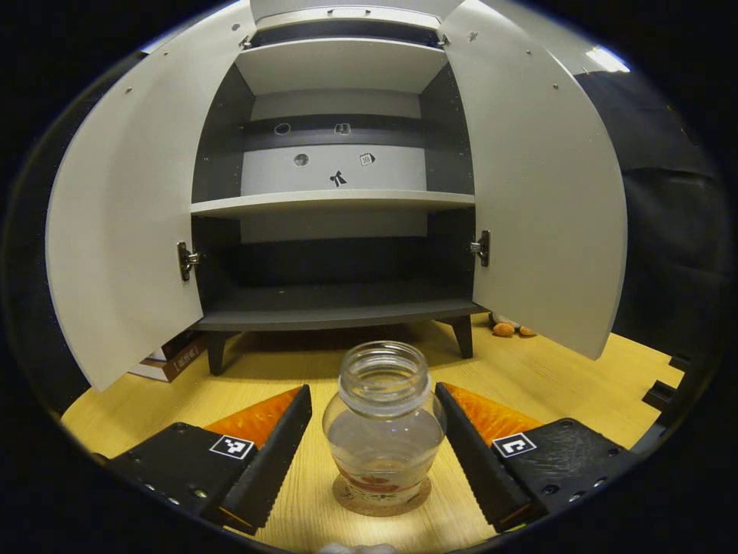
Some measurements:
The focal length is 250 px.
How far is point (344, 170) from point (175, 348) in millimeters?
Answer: Going straight from point (344, 170) to point (175, 348) covers 583 mm.
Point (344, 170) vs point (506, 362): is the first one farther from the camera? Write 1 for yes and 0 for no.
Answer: 1
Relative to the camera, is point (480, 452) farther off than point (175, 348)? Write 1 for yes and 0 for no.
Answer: 0
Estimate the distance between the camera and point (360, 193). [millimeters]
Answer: The camera depth at point (360, 193) is 315 mm.
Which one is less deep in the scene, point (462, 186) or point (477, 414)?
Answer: In the comparison between point (462, 186) and point (477, 414), the closer to the camera is point (477, 414).
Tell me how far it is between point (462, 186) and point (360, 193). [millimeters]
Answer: distance from point (462, 186) to point (360, 193) is roughly 221 mm
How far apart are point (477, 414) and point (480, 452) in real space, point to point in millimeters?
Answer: Point (477, 414) and point (480, 452) sit about 34 mm from each other.
